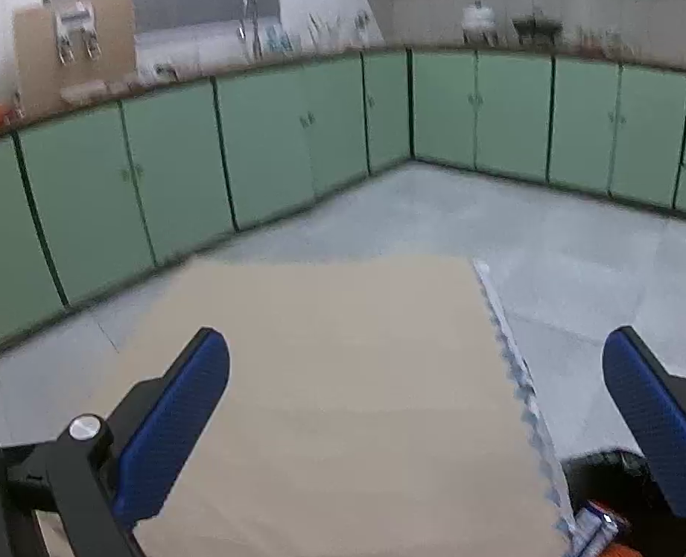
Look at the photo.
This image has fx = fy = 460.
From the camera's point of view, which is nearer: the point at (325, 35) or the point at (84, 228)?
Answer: the point at (84, 228)
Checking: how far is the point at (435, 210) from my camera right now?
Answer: around 2.19 meters
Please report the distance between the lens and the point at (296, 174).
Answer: around 2.17 meters
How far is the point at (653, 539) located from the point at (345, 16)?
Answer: around 3.10 meters
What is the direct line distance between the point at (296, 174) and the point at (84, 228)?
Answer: around 1.06 meters
